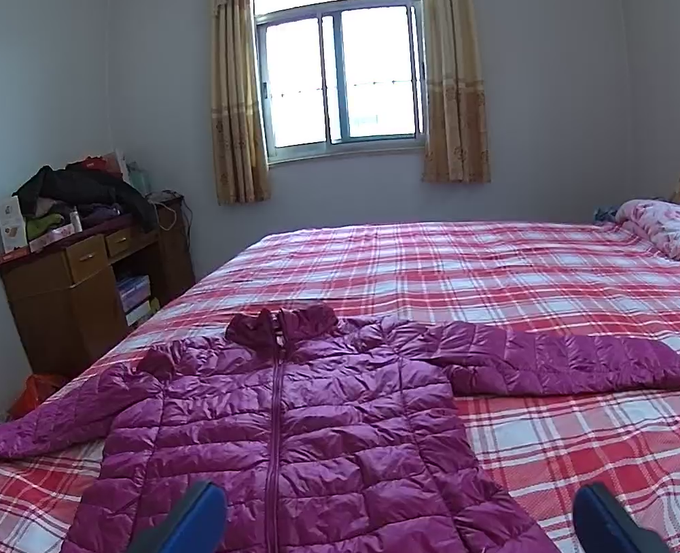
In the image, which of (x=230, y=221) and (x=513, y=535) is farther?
(x=230, y=221)

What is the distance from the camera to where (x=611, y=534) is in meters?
0.068

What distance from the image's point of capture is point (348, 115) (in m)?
2.471

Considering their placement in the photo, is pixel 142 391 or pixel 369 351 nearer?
pixel 142 391

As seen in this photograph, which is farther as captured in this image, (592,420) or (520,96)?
(520,96)

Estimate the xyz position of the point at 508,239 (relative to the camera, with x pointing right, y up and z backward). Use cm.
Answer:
(53.4, 13.4, -127.1)

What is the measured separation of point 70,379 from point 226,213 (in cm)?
139.9

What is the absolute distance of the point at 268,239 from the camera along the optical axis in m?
1.660

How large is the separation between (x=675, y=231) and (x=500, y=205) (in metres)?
1.358

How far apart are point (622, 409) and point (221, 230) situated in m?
2.588

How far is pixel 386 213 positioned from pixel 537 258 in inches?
59.84

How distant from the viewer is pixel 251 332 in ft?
2.209

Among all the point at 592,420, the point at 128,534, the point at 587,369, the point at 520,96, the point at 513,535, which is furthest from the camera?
the point at 520,96

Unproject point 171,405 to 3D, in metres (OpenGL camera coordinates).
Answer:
(-0.227, -0.158, -0.503)

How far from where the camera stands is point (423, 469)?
34.0cm

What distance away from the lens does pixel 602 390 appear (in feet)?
1.429

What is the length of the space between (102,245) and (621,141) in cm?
291.0

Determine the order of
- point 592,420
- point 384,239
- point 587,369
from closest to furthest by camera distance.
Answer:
point 592,420 → point 587,369 → point 384,239

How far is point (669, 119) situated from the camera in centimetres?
154.4

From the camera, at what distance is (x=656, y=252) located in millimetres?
1023

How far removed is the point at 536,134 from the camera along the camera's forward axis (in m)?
2.158

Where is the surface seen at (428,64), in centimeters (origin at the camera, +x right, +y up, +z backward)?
(45.3, 122.8, -213.0)

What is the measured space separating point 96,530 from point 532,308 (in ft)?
2.430
